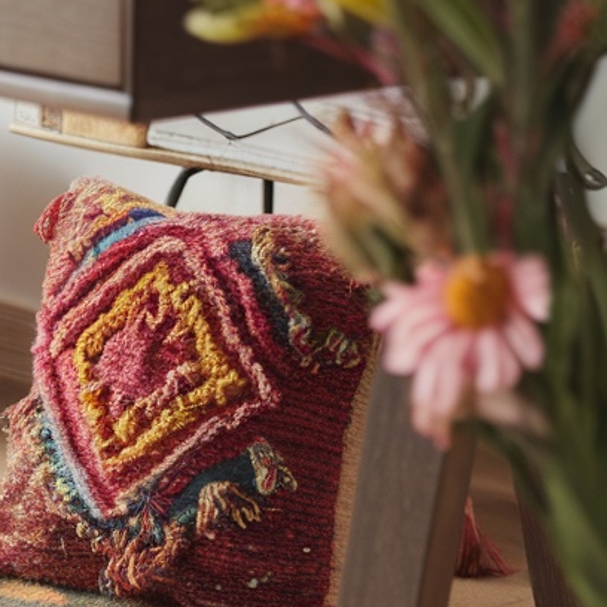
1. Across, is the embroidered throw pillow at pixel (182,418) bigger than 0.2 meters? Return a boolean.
true
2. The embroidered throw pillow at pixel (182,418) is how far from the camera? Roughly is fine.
3.2 meters
